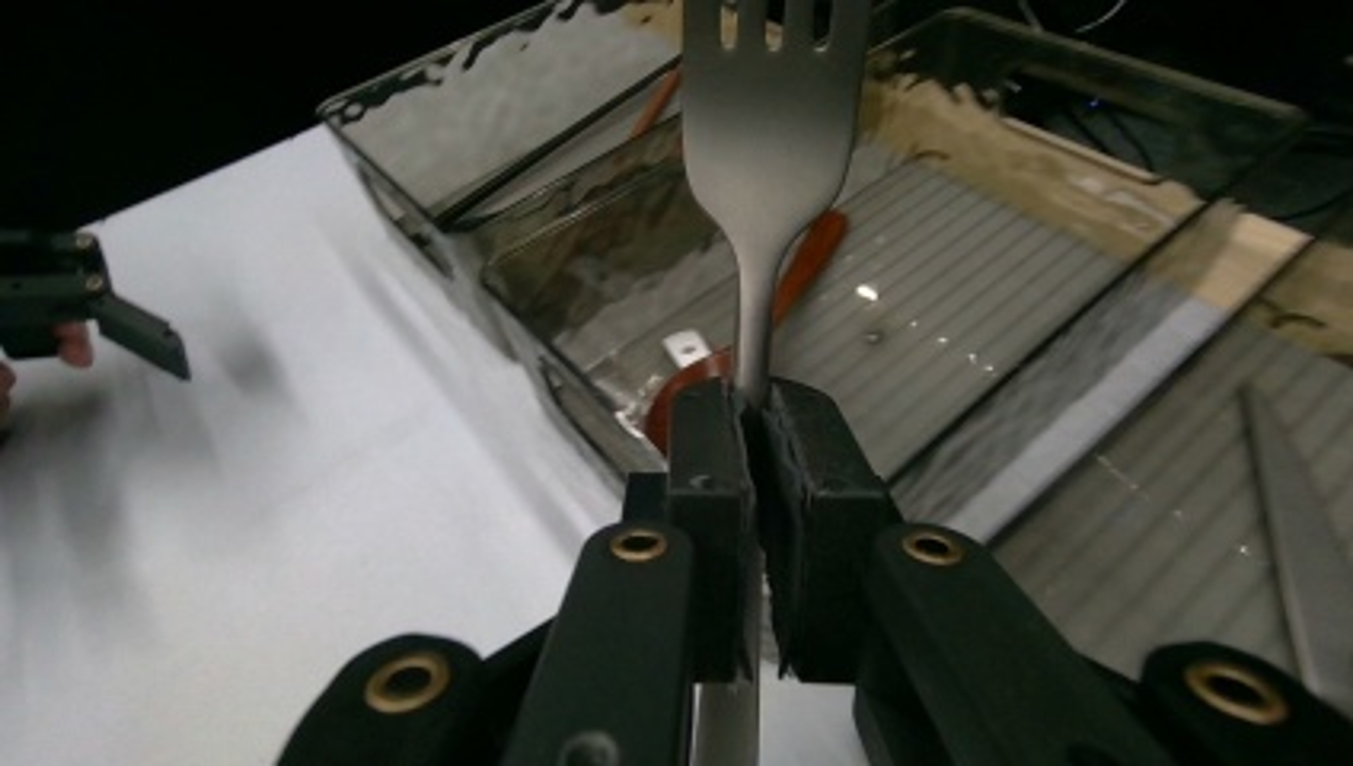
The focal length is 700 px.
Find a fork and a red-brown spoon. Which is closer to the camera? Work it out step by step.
Fork: at (767, 94), depth ≈ 8.9 cm
Red-brown spoon: at (824, 240), depth ≈ 33.1 cm
Comparison: 8.9 < 33.1
Closer to the camera: fork
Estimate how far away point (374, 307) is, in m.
0.357
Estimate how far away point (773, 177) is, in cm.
9.1
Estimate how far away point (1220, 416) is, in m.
0.253
